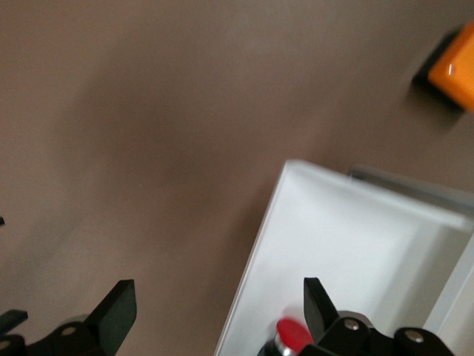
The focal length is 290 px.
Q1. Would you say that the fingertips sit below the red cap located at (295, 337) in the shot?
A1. No.

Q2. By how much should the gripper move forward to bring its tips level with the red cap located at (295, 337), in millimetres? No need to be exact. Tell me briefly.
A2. About 76 millimeters along the axis.

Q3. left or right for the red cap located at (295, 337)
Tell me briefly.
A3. Right, that's it.

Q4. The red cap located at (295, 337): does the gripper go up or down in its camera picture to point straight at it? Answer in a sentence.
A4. Move down in the image.

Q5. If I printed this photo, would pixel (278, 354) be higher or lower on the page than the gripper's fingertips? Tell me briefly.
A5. Pixel (278, 354) is lower in the photo.

